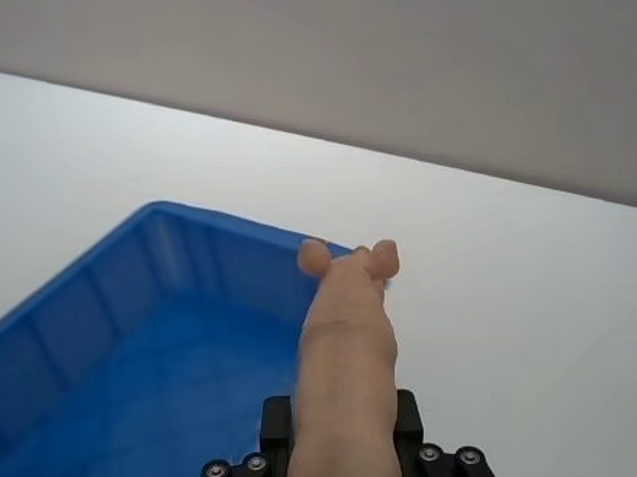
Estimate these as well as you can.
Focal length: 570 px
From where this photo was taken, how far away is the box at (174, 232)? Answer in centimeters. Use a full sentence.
The box at (174, 232) lies at roughly 39.5 centimeters from the camera.
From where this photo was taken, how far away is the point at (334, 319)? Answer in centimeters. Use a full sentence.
The point at (334, 319) lies at roughly 16.7 centimeters from the camera.
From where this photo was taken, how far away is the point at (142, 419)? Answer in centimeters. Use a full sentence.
The point at (142, 419) lies at roughly 33.4 centimeters from the camera.
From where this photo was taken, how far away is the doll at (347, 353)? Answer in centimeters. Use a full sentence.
The doll at (347, 353) lies at roughly 15.9 centimeters from the camera.
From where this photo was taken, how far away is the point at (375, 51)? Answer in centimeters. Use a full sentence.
The point at (375, 51) lies at roughly 52.9 centimeters from the camera.
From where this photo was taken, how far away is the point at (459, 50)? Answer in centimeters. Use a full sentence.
The point at (459, 50) lies at roughly 49.0 centimeters from the camera.
